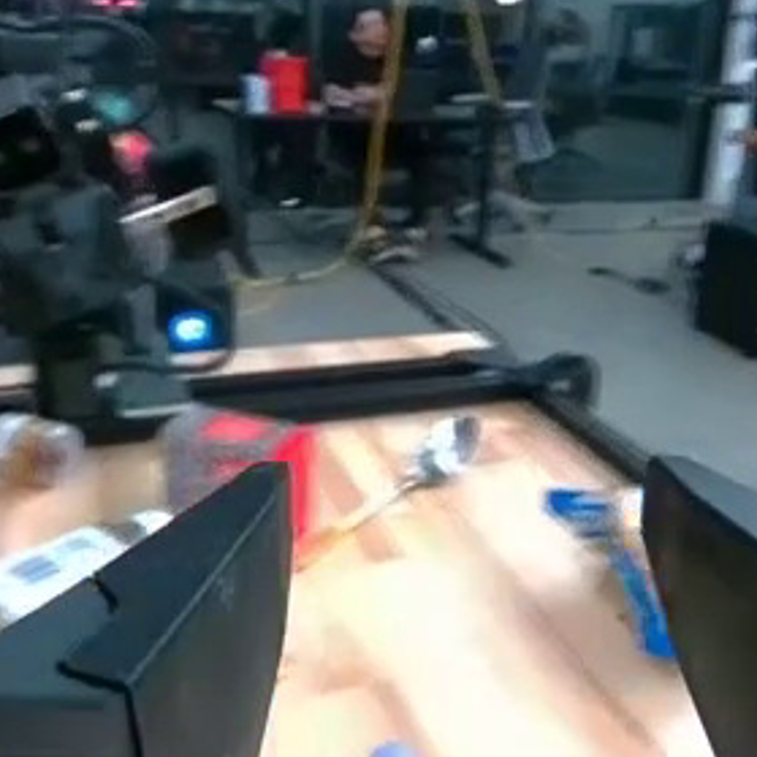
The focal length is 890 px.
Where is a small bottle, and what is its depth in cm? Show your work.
Position in the image: (31, 446)
Endpoints: (18, 483), (37, 415)
Span in the image = sqrt((37 - 18)**2 + (483 - 415)**2) = 71 px
True span ~ 4.6 cm
Distance = focal length * true span / span in the image = 890 * 4.6 / 71 = 57.7 cm
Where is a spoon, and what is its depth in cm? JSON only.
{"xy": [446, 454], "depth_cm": 61.1}
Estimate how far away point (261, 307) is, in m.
3.841
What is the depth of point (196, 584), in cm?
7.3
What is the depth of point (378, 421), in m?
0.708
